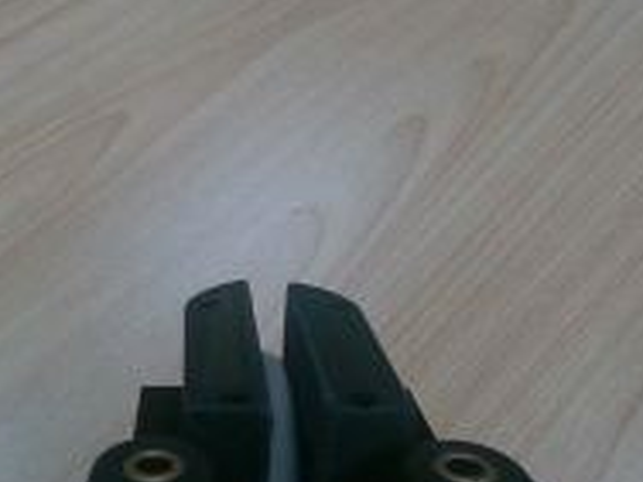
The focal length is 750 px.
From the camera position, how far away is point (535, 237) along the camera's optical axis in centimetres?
22.5

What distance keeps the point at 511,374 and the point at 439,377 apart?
0.062 feet

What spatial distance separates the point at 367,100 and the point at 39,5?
113 mm

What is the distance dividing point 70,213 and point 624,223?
159mm

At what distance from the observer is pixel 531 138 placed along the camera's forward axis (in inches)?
9.60

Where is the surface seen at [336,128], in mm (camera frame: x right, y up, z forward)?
(4, 34, 233)

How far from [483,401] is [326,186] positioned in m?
0.074

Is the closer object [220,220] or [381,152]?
[220,220]

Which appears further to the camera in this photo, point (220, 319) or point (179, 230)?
point (179, 230)

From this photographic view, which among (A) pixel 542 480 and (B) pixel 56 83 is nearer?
(A) pixel 542 480

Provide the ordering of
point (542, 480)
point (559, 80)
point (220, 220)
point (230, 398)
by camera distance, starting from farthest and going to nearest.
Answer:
1. point (559, 80)
2. point (220, 220)
3. point (542, 480)
4. point (230, 398)

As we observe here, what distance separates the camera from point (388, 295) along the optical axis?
0.206m

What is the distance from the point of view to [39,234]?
0.644 feet

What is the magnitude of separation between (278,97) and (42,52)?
77 mm

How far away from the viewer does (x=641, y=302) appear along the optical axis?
0.719 feet

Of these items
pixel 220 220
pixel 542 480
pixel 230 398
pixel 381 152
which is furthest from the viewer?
pixel 381 152

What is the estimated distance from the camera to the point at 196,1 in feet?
0.825

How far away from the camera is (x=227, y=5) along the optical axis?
253 millimetres

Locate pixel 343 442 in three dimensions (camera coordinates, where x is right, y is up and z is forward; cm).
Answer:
(0.2, -2.1, 7.7)

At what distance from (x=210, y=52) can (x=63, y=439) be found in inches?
5.22

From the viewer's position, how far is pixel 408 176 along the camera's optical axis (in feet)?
0.748

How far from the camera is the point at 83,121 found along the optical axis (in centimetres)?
21.8

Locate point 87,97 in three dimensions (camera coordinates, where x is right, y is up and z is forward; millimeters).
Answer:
(-72, 44, 223)
